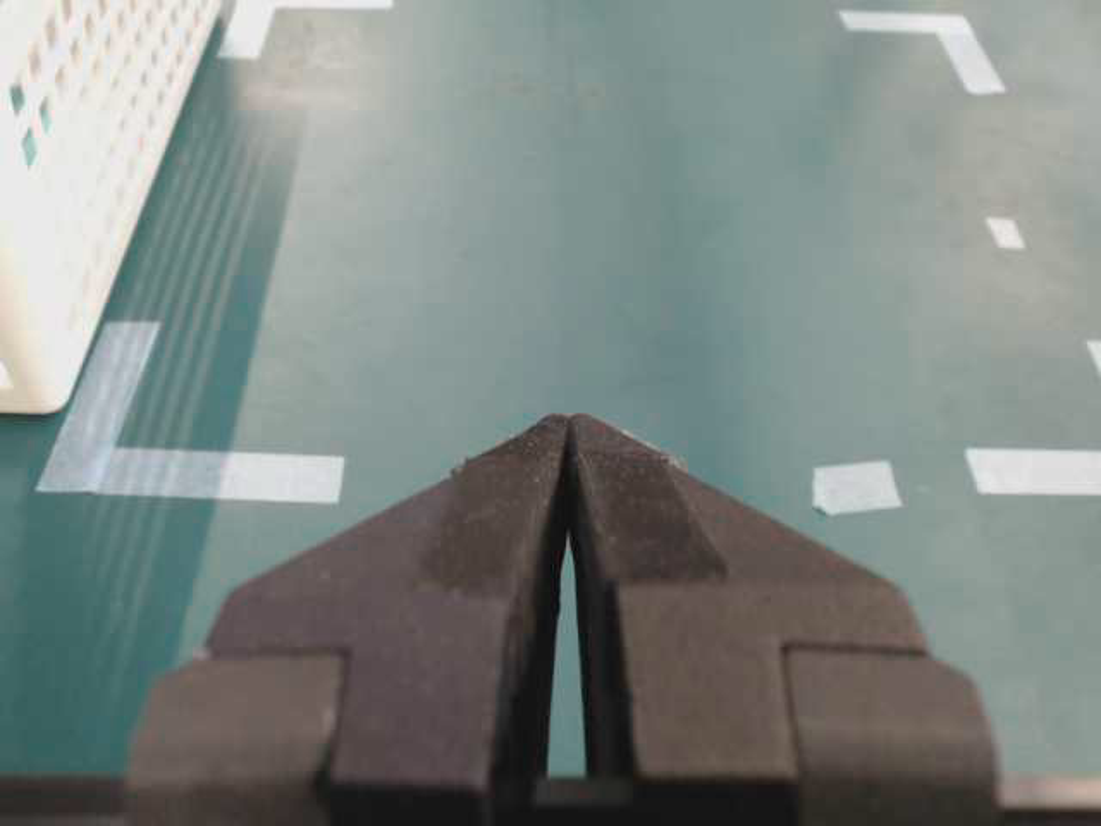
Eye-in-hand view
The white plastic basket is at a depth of 34cm.
